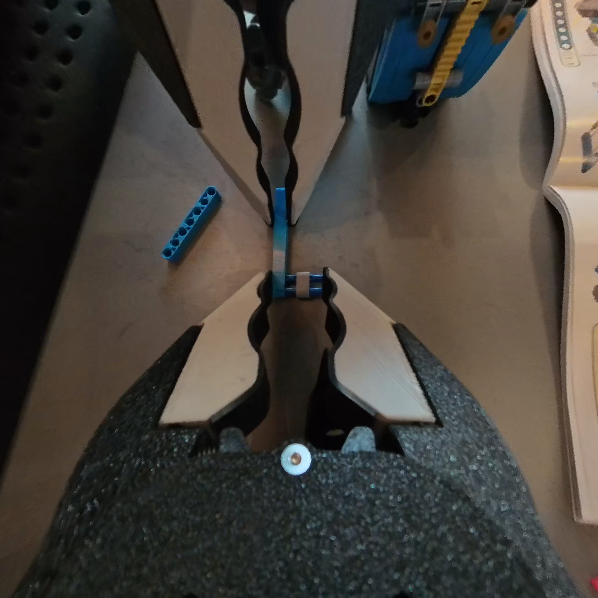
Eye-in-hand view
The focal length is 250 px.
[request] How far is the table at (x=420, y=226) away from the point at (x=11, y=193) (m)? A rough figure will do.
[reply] approximately 0.25 meters
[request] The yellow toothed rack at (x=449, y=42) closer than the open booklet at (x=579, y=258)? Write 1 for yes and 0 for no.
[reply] 1
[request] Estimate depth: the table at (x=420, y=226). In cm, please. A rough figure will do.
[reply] approximately 16 centimeters
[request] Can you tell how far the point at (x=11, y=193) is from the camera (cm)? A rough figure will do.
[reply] approximately 15 centimeters
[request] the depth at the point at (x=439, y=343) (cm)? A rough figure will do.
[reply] approximately 15 centimeters
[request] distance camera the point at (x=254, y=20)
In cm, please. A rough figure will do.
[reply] approximately 16 centimeters
